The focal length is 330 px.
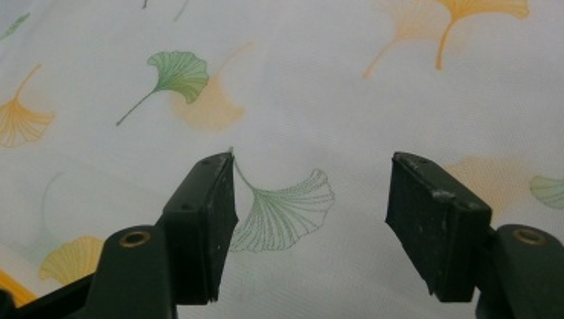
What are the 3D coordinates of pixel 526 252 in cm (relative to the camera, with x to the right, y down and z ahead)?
(4.8, 1.8, 6.2)

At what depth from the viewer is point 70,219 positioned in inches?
6.91

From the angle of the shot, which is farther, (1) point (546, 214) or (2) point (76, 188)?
(2) point (76, 188)

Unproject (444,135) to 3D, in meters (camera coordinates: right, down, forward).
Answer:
(0.071, -0.011, 0.142)

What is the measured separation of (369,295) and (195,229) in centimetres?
8.0

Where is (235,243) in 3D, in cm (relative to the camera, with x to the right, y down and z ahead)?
(-2.1, 3.7, 14.6)

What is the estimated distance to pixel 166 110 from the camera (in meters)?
0.191

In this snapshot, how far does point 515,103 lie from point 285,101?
104 mm

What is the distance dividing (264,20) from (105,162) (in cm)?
12.3

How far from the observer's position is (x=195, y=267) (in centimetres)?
7.5

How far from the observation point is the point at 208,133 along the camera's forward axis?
0.176m

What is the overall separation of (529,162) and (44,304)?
0.523 feet

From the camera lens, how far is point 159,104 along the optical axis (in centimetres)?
19.5

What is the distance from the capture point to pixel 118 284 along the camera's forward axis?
59 millimetres

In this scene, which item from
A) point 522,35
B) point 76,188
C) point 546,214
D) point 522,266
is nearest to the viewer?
point 522,266

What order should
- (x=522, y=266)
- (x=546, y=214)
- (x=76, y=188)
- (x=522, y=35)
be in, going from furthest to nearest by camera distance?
(x=76, y=188) → (x=522, y=35) → (x=546, y=214) → (x=522, y=266)

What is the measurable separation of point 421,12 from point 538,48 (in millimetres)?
57

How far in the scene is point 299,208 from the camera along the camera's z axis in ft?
0.477

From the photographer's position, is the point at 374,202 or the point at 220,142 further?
the point at 220,142

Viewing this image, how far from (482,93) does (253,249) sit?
123 mm

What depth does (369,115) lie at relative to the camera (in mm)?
156

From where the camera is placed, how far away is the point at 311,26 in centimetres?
19.0
